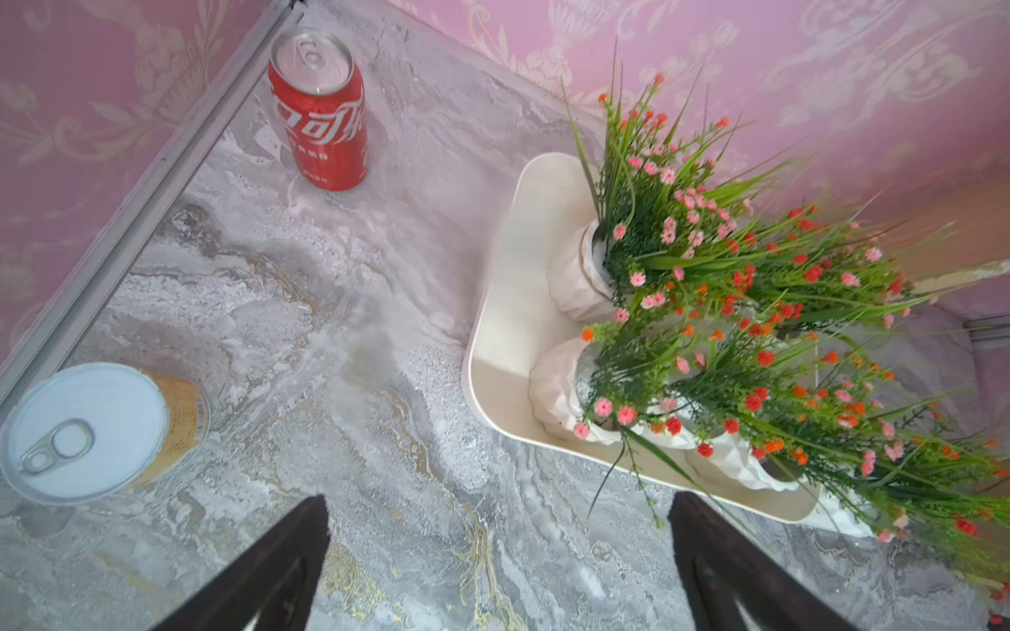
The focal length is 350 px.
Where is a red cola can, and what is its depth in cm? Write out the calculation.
Location: (322, 120)
Endpoints: (281, 119), (364, 97)
Size in the image = √((364 − 281)² + (119 − 97)²) = 86 px
Real size ≈ 6.2 cm
Depth = focal length × real size ÷ size in the image = 350 × 6.2 ÷ 86 = 25.2 cm
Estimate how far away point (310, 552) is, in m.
0.09
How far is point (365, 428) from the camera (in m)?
0.30
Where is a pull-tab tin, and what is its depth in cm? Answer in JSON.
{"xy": [93, 431], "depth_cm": 20.8}
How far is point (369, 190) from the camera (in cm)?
35.8
